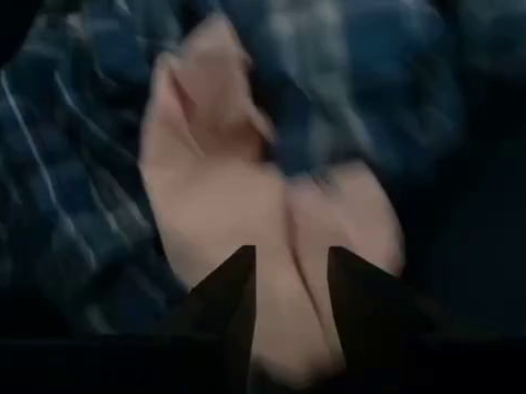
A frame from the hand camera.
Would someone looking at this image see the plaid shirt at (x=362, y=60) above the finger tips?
Yes.
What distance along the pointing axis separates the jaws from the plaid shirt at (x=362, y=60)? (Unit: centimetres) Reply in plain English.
For the fingertips to be even with the plaid shirt at (x=362, y=60), the arm must advance 5.1 centimetres.
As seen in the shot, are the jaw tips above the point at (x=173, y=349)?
Yes.
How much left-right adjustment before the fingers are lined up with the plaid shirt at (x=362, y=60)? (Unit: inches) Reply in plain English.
I need to move sideways to line up with the plaid shirt at (x=362, y=60), and the move is 1.1 inches to the right.
